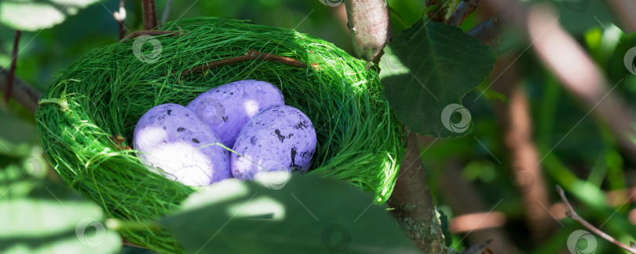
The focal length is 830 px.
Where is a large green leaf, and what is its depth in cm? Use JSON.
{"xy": [433, 76], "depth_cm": 21.6}
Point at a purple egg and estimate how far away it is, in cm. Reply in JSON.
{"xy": [234, 106], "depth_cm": 26.3}
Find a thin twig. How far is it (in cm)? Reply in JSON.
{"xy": [247, 57], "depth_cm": 26.4}
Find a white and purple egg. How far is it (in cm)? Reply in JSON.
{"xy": [180, 146], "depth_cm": 23.7}
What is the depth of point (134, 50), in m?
0.253
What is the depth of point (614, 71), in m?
0.389
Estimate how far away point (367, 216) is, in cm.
16.4
